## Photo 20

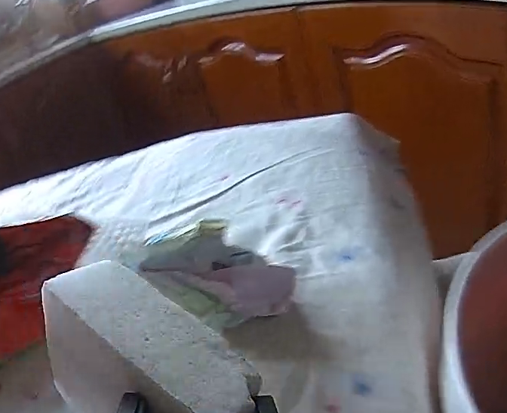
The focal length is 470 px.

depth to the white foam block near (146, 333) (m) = 0.116
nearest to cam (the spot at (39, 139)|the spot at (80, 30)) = spot at (39, 139)
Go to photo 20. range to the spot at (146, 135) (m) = 1.514
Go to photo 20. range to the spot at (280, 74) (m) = 0.955
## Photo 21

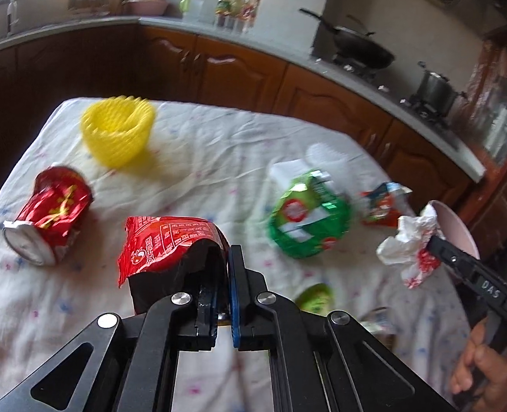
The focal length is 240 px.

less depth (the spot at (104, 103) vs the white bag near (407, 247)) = white bag near (407, 247)
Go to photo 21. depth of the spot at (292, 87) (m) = 0.853
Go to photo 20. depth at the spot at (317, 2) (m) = 0.777
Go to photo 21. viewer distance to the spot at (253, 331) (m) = 0.068
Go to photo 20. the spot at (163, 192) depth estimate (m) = 0.416
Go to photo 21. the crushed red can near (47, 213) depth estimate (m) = 0.152
